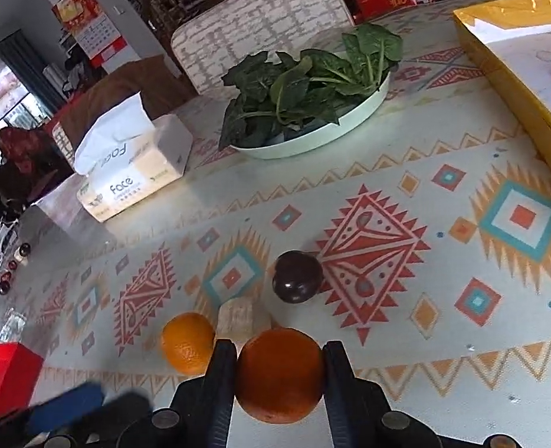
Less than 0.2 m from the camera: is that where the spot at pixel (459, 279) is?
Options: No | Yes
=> Yes
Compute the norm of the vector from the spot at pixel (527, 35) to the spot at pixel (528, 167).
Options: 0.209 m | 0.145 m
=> 0.209 m
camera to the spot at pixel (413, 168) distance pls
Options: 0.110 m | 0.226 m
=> 0.226 m
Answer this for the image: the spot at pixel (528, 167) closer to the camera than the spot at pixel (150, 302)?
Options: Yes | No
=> Yes
